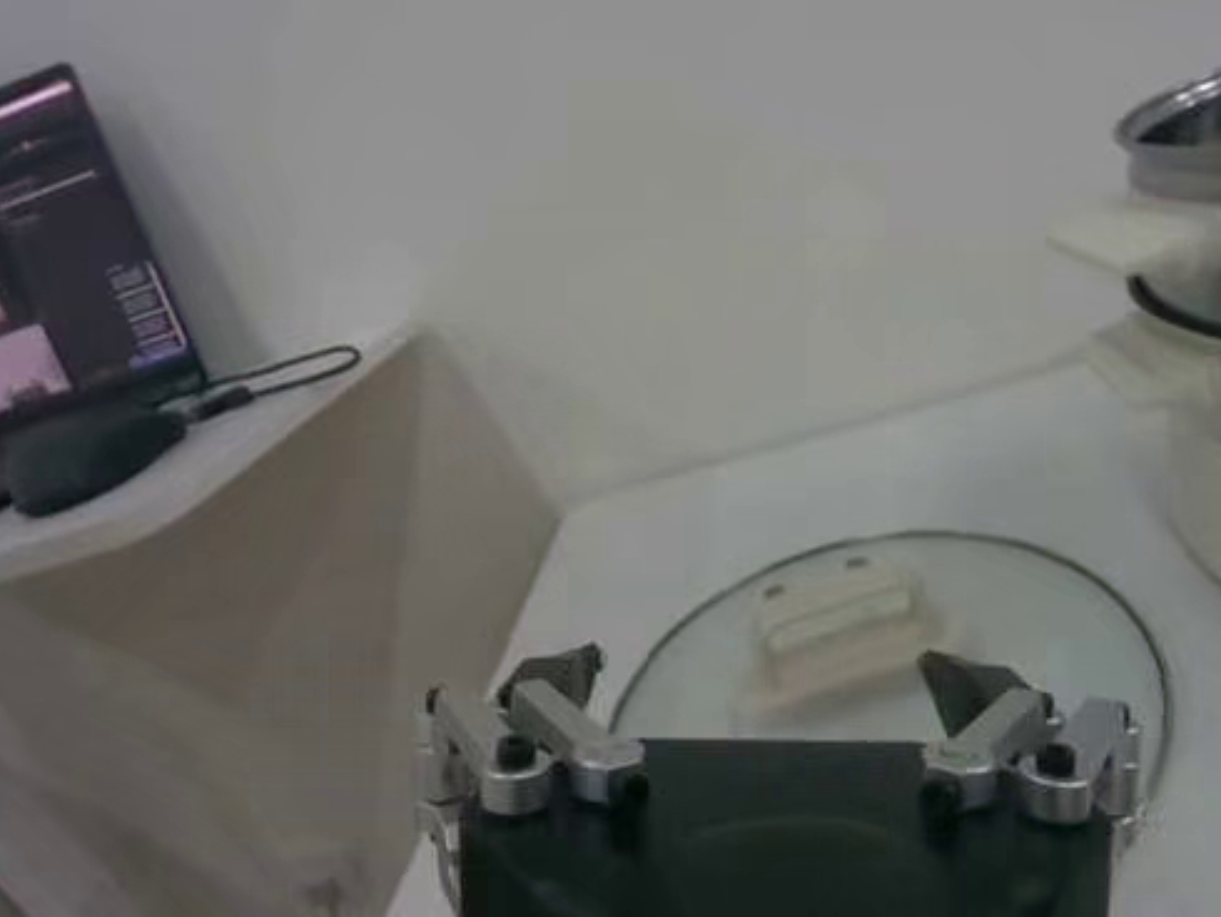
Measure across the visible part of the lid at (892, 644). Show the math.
Real span ≈ 26.9 cm
Edges: (681, 622), (1165, 674)
Apparent span = √((1165 − 681)² + (674 − 622)²) = 487 px
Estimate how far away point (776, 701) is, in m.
0.398
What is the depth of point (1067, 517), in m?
0.503
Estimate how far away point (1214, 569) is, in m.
0.400
